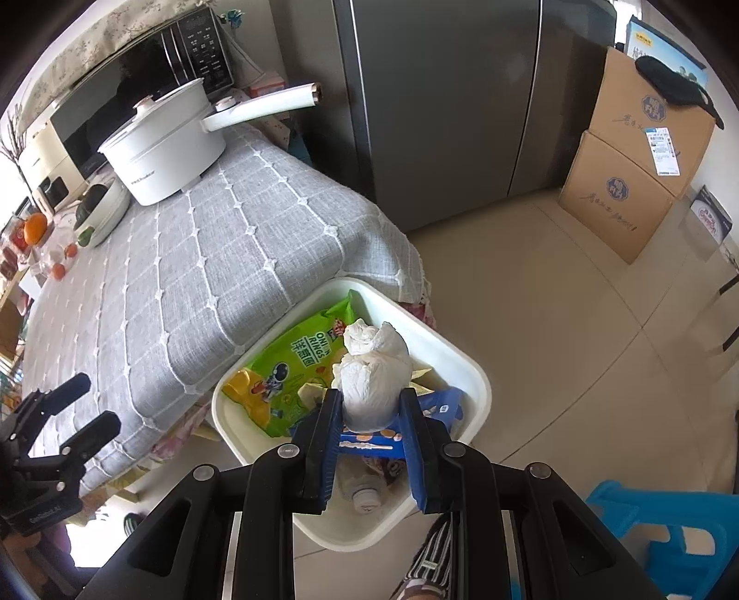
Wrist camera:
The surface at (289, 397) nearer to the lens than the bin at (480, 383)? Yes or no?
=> No.
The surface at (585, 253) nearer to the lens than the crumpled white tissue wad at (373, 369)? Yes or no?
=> No.
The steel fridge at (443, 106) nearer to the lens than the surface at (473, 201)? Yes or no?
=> Yes.
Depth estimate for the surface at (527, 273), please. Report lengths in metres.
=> 0.619 m from the camera.
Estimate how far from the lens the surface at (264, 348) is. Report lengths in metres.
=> Approximately 0.293 m.
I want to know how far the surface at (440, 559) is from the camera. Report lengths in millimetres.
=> It's about 326 mm away.
